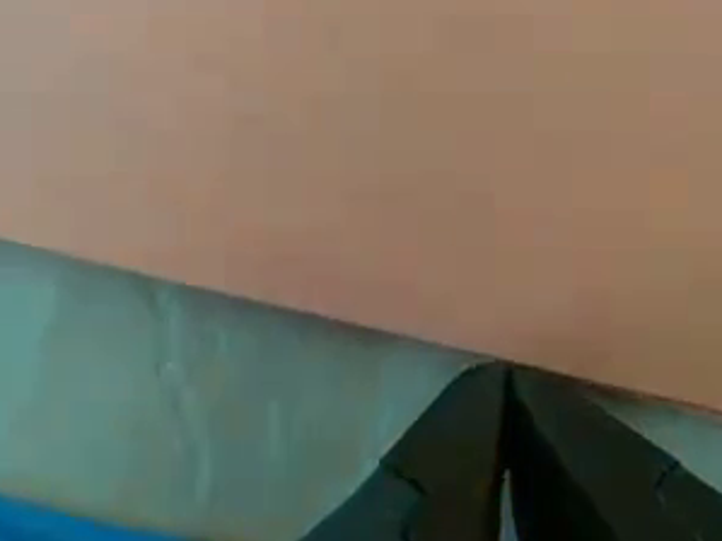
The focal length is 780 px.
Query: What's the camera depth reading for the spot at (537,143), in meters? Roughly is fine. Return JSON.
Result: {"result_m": 0.11}
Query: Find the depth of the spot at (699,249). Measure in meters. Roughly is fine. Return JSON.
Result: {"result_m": 0.12}
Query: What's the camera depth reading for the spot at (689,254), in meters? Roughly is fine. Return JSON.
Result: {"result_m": 0.12}
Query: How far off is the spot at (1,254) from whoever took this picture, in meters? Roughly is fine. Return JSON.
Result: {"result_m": 0.11}
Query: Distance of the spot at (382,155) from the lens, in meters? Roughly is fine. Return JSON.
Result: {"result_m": 0.11}
